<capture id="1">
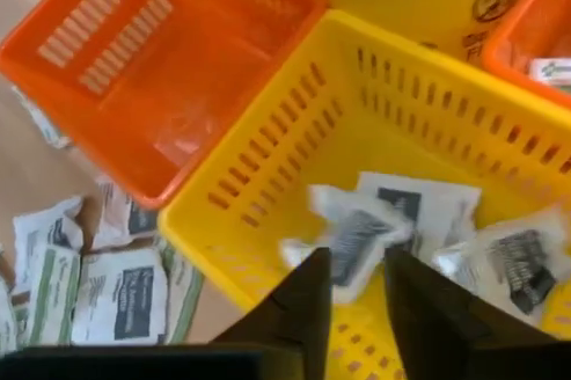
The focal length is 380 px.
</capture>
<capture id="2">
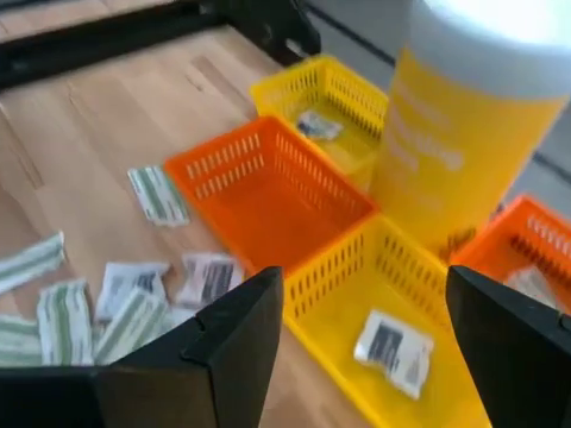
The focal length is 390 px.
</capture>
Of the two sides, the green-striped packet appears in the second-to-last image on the left.
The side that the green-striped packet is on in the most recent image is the left.
